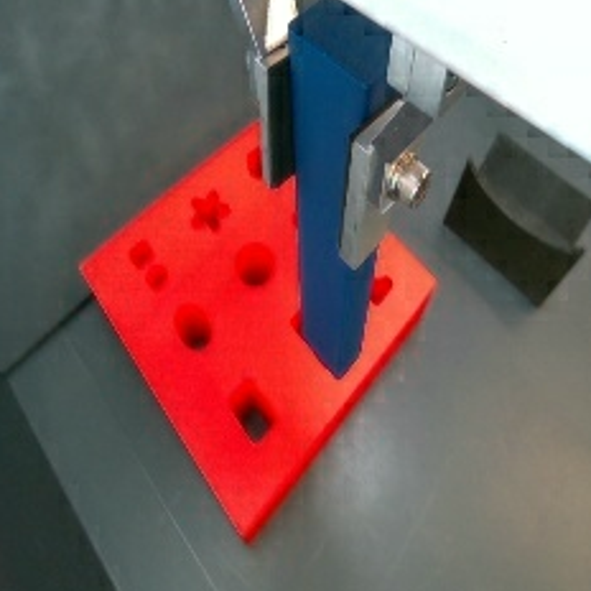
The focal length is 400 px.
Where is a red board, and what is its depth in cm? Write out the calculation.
Location: (199, 289)
Edge pixels: (124, 229), (347, 411)
Apparent size = √((347 − 124)² + (411 − 229)²) = 288 px
Physical size ≈ 23.8 cm
Depth = focal length × physical size / apparent size = 400 × 23.8 / 288 = 33.1 cm
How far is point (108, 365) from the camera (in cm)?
37.3
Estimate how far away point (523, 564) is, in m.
0.314
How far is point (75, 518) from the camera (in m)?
0.317
